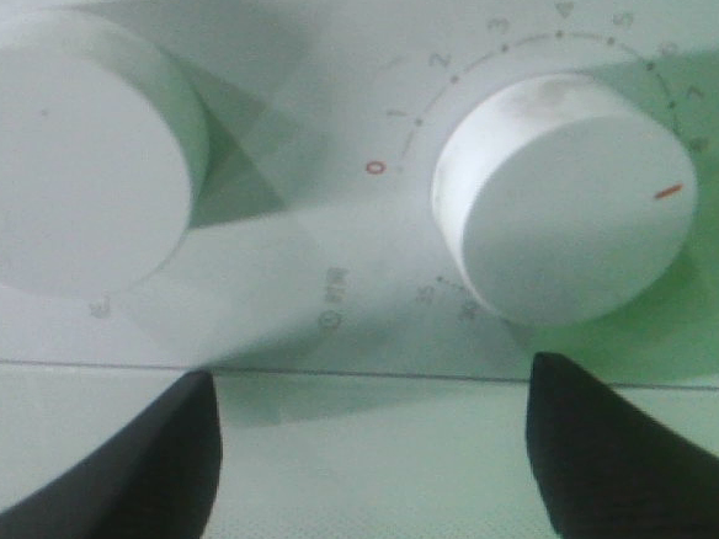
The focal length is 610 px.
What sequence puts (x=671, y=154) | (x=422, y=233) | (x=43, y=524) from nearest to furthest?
(x=43, y=524) → (x=671, y=154) → (x=422, y=233)

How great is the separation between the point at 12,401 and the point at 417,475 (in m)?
0.09

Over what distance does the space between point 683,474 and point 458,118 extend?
0.06 m

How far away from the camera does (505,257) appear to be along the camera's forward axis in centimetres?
9.4

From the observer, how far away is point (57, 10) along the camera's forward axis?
8.4 cm

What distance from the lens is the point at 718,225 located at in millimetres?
111

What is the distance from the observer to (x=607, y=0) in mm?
88

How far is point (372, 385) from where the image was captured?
12.9 cm

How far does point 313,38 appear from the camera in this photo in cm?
8.9

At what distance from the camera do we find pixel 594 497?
9.2cm

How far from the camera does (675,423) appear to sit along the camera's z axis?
0.449ft

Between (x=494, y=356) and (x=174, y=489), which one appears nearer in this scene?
(x=174, y=489)

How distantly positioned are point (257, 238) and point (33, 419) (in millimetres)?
61

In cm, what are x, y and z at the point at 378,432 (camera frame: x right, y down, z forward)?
(0.4, 3.5, 13.4)

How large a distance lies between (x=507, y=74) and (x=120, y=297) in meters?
0.08

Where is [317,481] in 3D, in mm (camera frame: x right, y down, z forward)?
(-9, 47, 139)

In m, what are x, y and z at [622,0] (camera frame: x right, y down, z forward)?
(0.038, -0.039, 0.089)

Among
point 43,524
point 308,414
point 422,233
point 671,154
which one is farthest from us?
point 308,414

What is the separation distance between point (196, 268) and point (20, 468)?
59 mm

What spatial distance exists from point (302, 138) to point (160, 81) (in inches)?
0.92

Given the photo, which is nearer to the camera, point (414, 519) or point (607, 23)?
point (607, 23)

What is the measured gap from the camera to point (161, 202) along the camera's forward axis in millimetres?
86

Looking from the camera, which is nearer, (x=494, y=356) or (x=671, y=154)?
(x=671, y=154)
